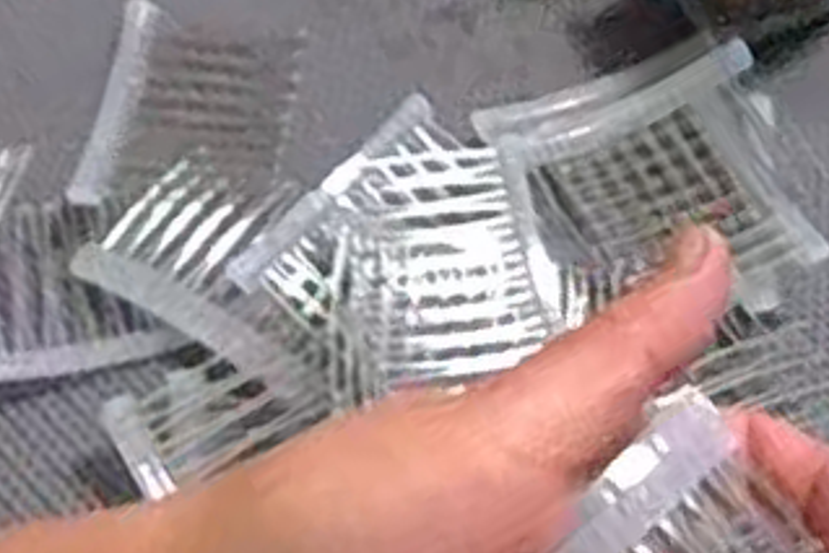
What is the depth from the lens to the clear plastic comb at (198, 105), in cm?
36.4
